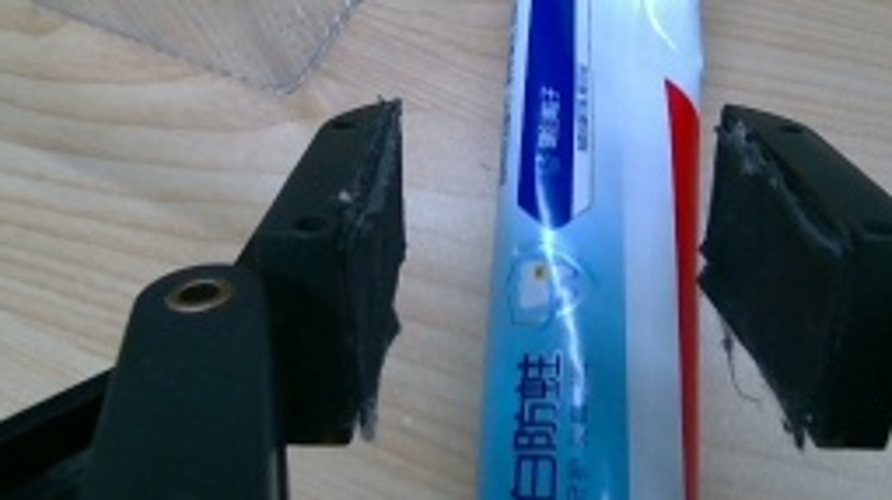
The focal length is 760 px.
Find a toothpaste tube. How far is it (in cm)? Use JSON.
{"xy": [585, 491], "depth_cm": 11.8}
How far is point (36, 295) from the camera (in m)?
0.181
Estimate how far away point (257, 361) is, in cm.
6.2
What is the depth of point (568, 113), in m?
0.156
